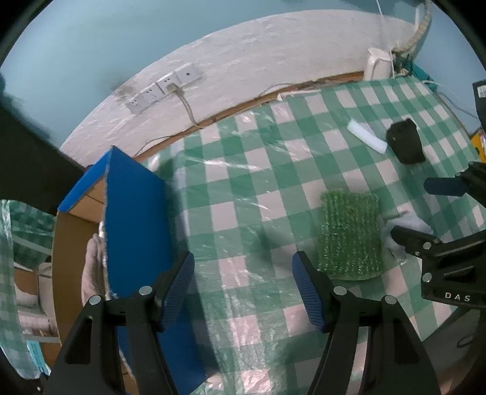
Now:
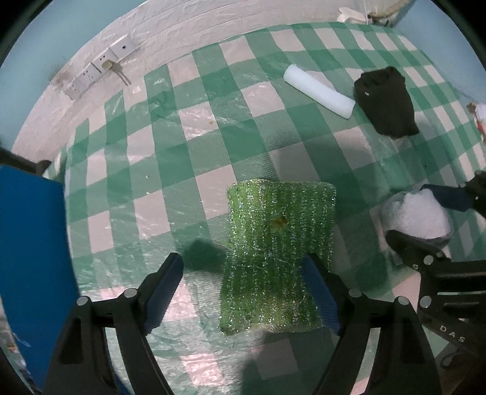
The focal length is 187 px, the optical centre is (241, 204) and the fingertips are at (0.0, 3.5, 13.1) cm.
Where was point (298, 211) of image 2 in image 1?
[359, 207]
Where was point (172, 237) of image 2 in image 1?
[288, 219]
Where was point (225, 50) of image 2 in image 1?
[309, 103]
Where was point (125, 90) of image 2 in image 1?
[237, 118]
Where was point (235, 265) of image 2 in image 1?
[328, 233]
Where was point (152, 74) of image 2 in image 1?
[258, 110]
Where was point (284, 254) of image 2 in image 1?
[353, 228]
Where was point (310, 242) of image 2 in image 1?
[366, 222]
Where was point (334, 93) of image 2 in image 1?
[375, 138]
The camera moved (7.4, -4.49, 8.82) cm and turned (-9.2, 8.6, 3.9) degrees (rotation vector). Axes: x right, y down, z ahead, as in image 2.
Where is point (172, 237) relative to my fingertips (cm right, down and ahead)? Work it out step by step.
In image 1: (288, 219)
Lens distortion: small
With the camera's turn undone = (288, 219) rotated by (9.2, -8.6, -3.9) degrees = (259, 187)
Shift in x = 259 - 172 = 87 px
Pixels from centre = 259 - 241 = 18 px
Depth = (focal length * move right - pixels from centre * move ahead) / shift = (187 * 7.4 - 18 * 8.82) / 87 = (1383.8 - 158.76) / 87 = 1225.04 / 87 = 14.1 cm
Right of the camera: about -5.5 cm
Down from the camera: about 2.6 cm
Offset = (right, down, depth) - fingertips = (-5.5, 2.6, 14.1) - (0.0, 3.5, 13.1) = (-5.5, -0.9, 1.0) cm
If I closed now, would that point be between the fingertips? no
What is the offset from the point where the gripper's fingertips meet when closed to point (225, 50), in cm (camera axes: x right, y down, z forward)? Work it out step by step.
In image 1: (309, 103)
Lens distortion: too large to triangulate
Depth by eye: about 14.4 cm
Right of the camera: about -1.7 cm
Down from the camera: about -16.0 cm
Offset = (right, down, depth) - fingertips = (-1.7, -16.0, 14.4) - (0.0, 3.5, 13.1) = (-1.7, -19.5, 1.3) cm
If I closed now, would that point be between the fingertips? no
